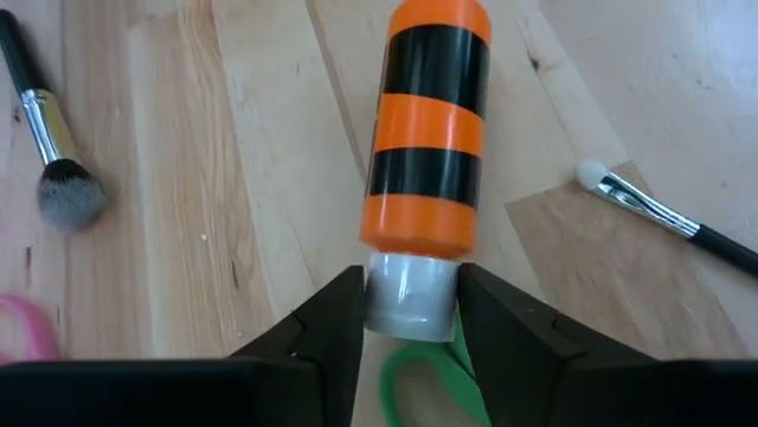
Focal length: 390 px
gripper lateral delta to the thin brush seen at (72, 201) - left: 4.9in
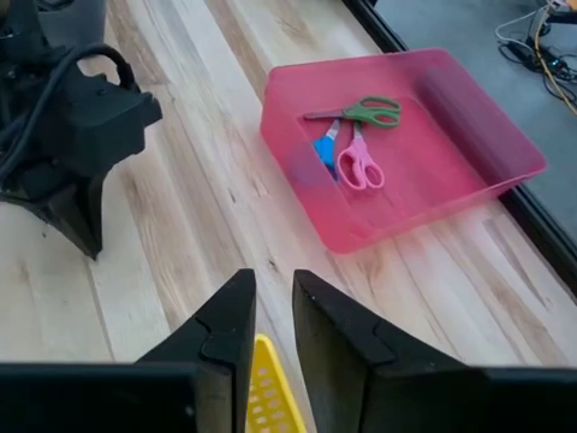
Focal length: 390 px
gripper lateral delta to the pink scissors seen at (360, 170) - right: 4.6in
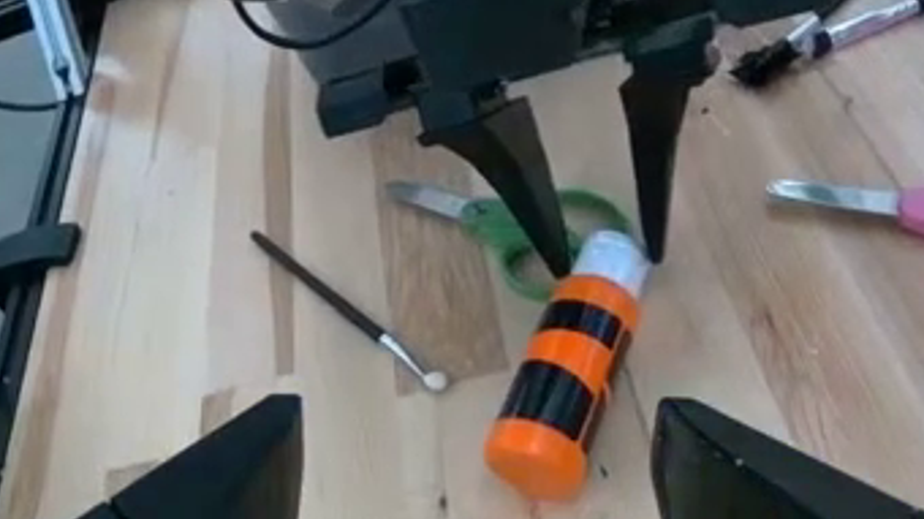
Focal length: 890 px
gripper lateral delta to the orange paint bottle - right: 1.5in
